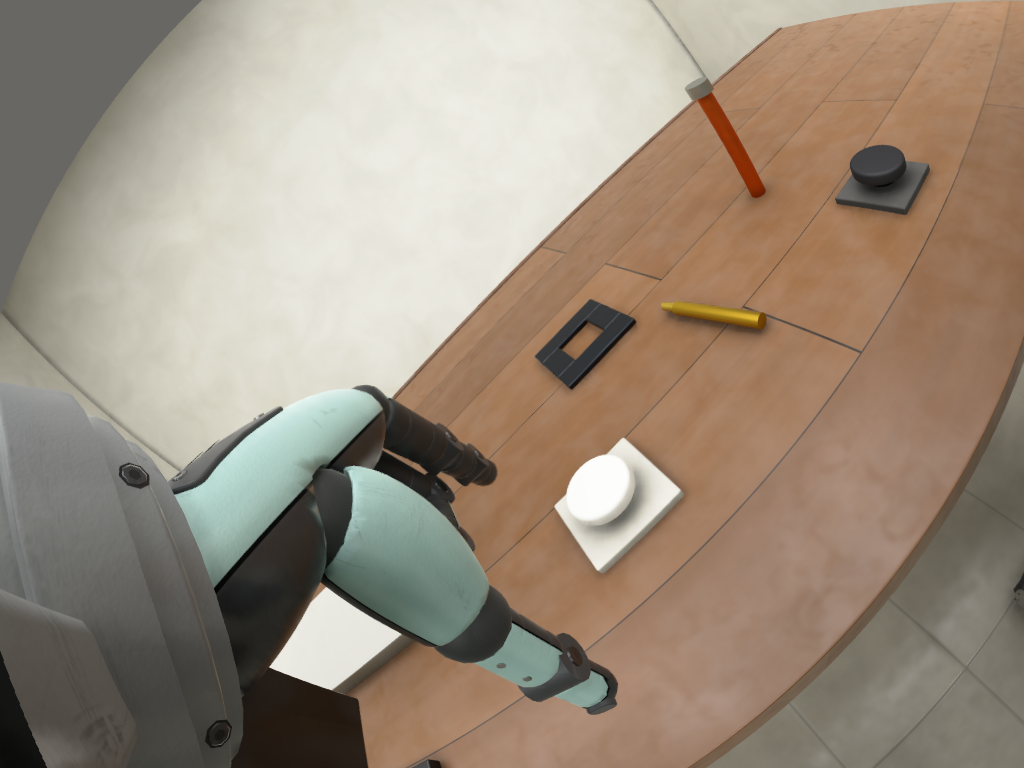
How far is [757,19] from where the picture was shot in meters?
1.957

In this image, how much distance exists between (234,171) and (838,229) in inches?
116.30

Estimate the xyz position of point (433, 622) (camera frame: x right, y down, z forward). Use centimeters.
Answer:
(-1.5, 4.4, 7.5)

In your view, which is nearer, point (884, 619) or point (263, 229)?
point (884, 619)

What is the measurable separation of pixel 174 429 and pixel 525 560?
328.8 centimetres

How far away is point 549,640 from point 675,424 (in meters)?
0.313

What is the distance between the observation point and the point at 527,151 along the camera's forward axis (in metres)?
2.721

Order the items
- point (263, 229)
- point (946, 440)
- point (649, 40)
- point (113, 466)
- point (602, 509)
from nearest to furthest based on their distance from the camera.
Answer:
point (113, 466), point (946, 440), point (602, 509), point (263, 229), point (649, 40)

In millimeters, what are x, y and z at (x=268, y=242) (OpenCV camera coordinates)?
(-1505, -875, 2427)

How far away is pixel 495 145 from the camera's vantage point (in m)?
2.645

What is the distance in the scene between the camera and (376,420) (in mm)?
103

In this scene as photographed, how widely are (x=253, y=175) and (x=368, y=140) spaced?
2.446ft

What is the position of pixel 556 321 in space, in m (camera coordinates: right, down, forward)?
(0.063, -0.089, 0.635)

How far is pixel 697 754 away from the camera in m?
0.189

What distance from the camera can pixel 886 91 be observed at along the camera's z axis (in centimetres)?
39.8

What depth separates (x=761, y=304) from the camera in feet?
1.254

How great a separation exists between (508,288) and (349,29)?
2544 mm

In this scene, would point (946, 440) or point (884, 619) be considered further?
point (884, 619)

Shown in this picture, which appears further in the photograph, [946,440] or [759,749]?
[759,749]

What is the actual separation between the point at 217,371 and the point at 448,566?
3.190 m

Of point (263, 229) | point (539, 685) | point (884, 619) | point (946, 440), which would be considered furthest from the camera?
point (263, 229)

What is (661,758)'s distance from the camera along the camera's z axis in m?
0.200

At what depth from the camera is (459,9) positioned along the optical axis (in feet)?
7.220
